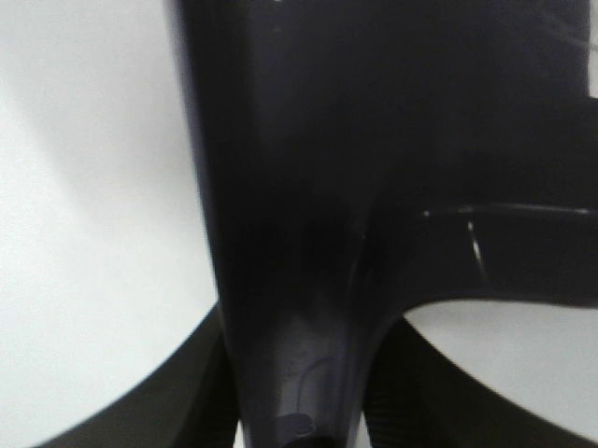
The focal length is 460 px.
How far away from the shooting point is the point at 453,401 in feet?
0.239

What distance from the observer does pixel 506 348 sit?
14.6 cm

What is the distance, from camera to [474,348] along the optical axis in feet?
0.488

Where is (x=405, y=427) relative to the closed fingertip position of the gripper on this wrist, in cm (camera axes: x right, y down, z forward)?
(1.9, 0.8, -3.8)

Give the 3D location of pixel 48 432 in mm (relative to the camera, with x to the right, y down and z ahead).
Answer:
(-145, 133, 271)

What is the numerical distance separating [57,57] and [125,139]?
24 mm

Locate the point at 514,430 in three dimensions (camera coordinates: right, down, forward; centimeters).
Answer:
(3.0, 3.2, 6.5)

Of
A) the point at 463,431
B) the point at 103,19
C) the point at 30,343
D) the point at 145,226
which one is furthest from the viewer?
the point at 30,343

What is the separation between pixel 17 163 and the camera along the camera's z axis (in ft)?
0.426

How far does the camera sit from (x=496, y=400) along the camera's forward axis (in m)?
0.074

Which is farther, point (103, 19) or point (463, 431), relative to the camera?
point (103, 19)

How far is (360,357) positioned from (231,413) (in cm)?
3.5

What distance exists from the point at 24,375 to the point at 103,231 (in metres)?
0.130

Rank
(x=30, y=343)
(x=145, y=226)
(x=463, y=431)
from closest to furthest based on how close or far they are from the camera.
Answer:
1. (x=463, y=431)
2. (x=145, y=226)
3. (x=30, y=343)

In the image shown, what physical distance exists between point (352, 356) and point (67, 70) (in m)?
0.105

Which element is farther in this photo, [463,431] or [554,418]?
[554,418]

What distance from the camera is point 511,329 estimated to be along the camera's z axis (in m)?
0.140

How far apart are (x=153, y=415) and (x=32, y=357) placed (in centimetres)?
17.8

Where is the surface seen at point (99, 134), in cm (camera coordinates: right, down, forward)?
(-5.1, -1.8, 11.9)

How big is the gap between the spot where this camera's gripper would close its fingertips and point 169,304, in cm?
6.1

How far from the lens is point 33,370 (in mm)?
217

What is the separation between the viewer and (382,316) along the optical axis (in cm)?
10.6

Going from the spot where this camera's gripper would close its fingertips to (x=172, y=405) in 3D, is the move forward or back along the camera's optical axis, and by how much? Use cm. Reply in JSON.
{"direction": "back", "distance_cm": 5.2}

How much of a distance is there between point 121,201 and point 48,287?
0.061 meters

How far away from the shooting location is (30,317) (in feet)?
0.605

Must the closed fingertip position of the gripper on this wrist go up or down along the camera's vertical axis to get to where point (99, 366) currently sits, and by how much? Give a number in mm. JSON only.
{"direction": "down", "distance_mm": 39}

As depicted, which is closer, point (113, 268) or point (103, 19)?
point (103, 19)
